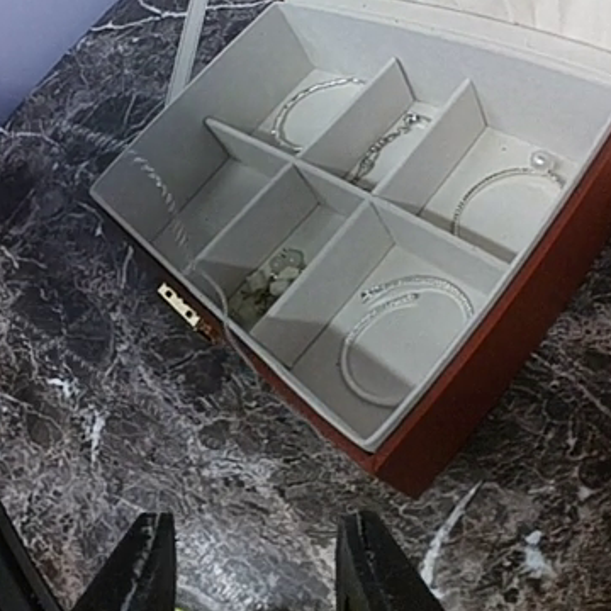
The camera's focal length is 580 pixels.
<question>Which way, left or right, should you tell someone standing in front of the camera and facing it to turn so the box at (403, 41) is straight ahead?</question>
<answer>left</answer>
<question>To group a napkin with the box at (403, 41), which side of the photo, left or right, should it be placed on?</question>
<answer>right</answer>
